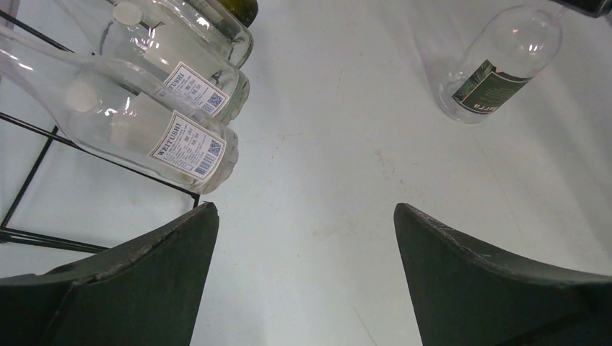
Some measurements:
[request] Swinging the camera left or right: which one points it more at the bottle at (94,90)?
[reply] Left
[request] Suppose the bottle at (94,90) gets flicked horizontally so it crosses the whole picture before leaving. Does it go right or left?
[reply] Right
